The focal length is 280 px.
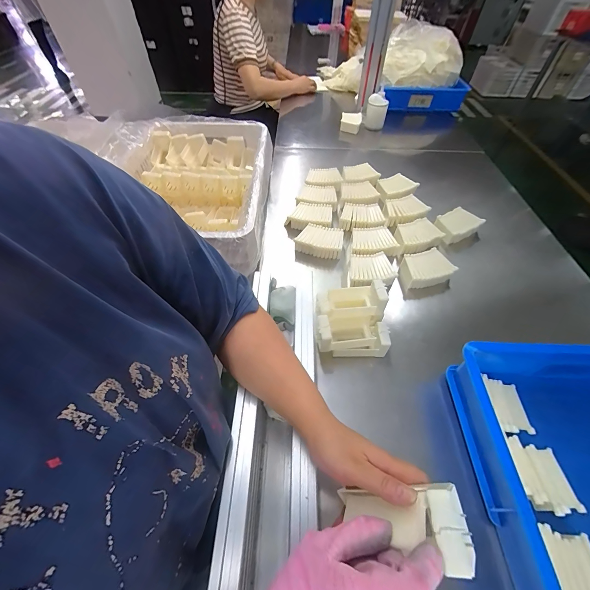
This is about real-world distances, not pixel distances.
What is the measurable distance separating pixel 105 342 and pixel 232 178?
0.679 metres

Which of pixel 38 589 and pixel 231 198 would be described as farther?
pixel 231 198

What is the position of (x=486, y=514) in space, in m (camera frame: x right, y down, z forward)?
(0.269, 0.308, 0.390)

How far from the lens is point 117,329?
0.187 metres

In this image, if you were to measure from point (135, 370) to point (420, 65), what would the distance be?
5.412ft

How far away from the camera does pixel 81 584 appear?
0.514ft

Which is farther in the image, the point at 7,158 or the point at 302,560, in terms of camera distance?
the point at 302,560

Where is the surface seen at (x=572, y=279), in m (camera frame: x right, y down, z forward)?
(0.861, -0.049, 0.864)

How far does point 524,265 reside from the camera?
0.921 m

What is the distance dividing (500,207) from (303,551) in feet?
4.327

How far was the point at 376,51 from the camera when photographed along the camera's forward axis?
3.806 feet

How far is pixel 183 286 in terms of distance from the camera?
0.249 meters

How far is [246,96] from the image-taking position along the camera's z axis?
4.546 feet

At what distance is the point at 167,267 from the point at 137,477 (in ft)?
0.515

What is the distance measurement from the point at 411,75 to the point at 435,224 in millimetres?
967

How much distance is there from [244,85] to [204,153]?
764 millimetres

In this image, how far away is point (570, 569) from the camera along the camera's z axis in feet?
1.078

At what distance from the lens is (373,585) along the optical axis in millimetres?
177

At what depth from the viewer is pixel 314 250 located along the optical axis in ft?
2.271

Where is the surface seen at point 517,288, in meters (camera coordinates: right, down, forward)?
(0.764, -0.023, 0.956)

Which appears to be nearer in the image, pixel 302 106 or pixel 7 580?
pixel 7 580

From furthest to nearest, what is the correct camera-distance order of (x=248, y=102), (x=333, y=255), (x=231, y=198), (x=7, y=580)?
1. (x=248, y=102)
2. (x=231, y=198)
3. (x=333, y=255)
4. (x=7, y=580)

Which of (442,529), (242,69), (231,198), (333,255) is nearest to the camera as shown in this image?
(442,529)
